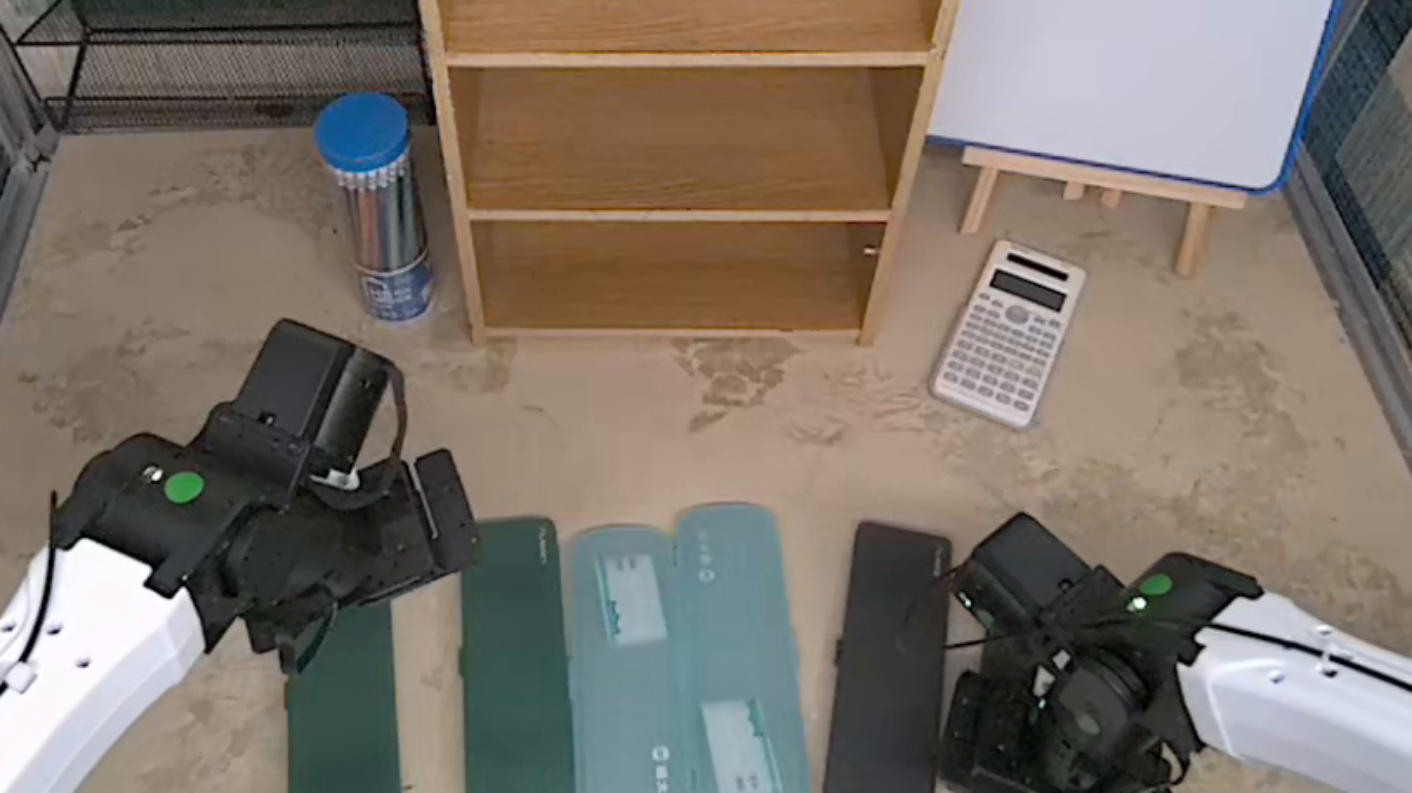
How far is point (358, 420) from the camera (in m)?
0.629
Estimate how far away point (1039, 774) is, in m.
0.747
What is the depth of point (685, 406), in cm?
103.8
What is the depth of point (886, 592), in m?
0.916
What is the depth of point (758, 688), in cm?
88.3
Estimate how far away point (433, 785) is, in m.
0.854
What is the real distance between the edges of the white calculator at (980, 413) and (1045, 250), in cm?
16.3
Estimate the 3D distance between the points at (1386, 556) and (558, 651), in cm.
60.1
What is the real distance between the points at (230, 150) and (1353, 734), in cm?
98.1
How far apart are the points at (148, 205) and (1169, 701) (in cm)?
90.7
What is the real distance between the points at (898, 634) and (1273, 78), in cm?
51.0
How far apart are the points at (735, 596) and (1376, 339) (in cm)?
61.6
